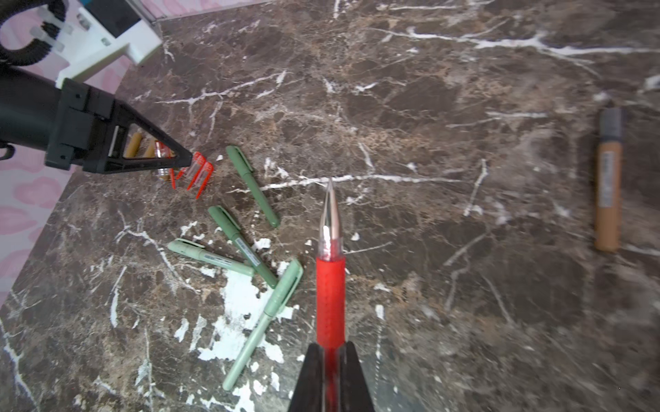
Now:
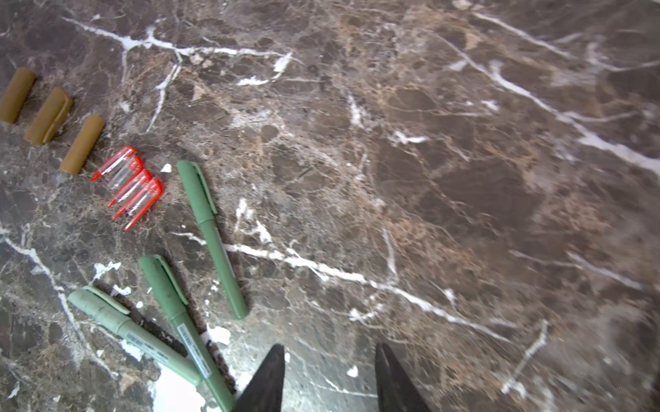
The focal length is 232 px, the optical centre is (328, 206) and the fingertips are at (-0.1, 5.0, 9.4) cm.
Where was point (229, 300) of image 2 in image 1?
[266, 219]
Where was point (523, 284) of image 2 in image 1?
[461, 142]
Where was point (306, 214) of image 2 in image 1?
[308, 152]
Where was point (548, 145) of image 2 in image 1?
[456, 58]
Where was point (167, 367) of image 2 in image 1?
[231, 270]
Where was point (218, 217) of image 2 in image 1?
[254, 173]
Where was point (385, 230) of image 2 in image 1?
[360, 143]
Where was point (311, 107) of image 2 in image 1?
[301, 93]
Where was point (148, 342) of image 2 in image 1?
[218, 257]
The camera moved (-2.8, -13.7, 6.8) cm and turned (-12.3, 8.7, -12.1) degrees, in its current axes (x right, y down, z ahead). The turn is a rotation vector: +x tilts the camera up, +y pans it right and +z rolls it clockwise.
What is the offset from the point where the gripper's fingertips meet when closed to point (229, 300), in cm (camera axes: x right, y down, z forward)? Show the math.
Same point in image 1: (266, 219)
Lens distortion: small
With the camera's turn undone = (266, 219) rotated by (12.3, -8.7, 12.1) degrees = (229, 150)
Shift in y = 150 − 300 = -150 px
Pixels from centre = 150 − 206 = -56 px
Depth = (focal length × move down − pixels from centre × move ahead) ÷ shift = (232 × (-13.7) − (-56) × 6.8) ÷ (-150) = (-3178.4 − (-380.8)) ÷ (-150) = -2797.6 ÷ (-150) = 18.7 cm
Right of the camera ≈ -8.0 cm
Down from the camera ≈ 7.1 cm
From the fingertips = (right, down, depth) − fingertips = (-8.0, 7.1, 18.7) − (-0.1, 5.0, 9.4) = (-7.9, 2.1, 9.3) cm
If I closed now, would that point be between the fingertips? no
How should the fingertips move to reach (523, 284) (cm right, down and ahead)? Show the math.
Same point in image 1: (461, 142)
Lens distortion: small
With the camera's turn undone = (461, 142) rotated by (12.3, -8.7, 12.1) degrees = (440, 119)
Shift in y = 119 − 284 = -165 px
Pixels from centre = 119 − 206 = -87 px
Depth = (focal length × move down − pixels from centre × move ahead) ÷ shift = (232 × (-13.7) − (-87) × 6.8) ÷ (-165) = (-3178.4 − (-591.6)) ÷ (-165) = -2586.8 ÷ (-165) = 15.7 cm
Right of the camera ≈ 13.3 cm
Down from the camera ≈ 5.0 cm
From the fingertips = (right, down, depth) − fingertips = (13.3, 5.0, 15.7) − (-0.1, 5.0, 9.4) = (13.4, 0.0, 6.3) cm
If I closed now, would that point be between the fingertips? no
